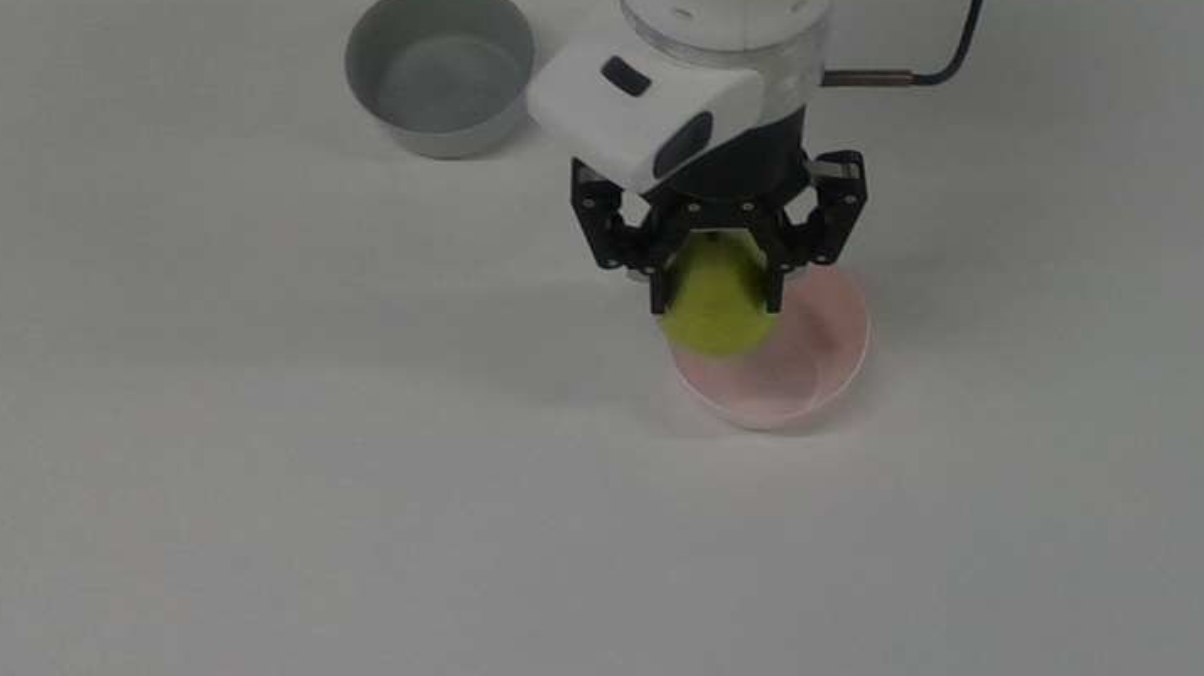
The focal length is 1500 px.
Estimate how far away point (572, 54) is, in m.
0.594
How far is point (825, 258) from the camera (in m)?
0.746
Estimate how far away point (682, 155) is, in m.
0.592
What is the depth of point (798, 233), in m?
0.751
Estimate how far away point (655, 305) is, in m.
0.774
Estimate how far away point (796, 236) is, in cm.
75.0
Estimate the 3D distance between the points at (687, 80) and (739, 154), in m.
0.063
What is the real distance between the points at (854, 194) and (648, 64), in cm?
15.2
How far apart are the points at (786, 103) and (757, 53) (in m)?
0.040
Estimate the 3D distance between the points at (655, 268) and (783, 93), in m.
0.166
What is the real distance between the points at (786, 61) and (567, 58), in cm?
8.7
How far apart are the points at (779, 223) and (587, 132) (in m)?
0.172
